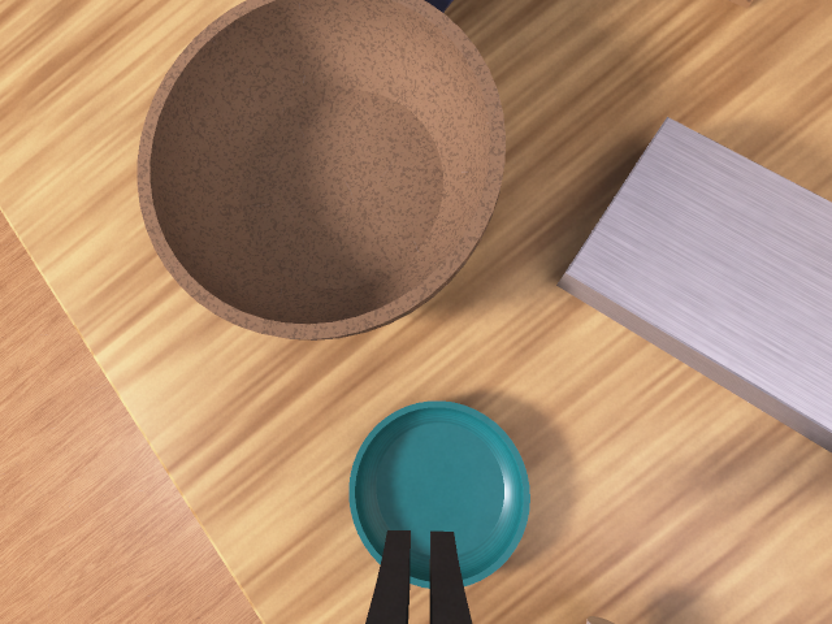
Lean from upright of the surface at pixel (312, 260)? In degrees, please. 90°
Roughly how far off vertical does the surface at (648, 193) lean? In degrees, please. 90°
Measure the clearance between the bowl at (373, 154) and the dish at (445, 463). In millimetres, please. 27 mm
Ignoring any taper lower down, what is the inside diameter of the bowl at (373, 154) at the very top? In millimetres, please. 101 mm
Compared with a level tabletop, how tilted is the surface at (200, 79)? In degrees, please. 81°
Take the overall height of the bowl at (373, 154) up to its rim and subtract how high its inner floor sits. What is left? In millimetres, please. 29 mm
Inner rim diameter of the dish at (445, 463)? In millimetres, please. 51 mm
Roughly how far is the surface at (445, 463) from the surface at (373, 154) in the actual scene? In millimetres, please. 105 mm
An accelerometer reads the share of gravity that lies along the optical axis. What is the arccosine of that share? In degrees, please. 11°
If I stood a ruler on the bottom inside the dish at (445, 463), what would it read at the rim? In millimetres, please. 7 mm
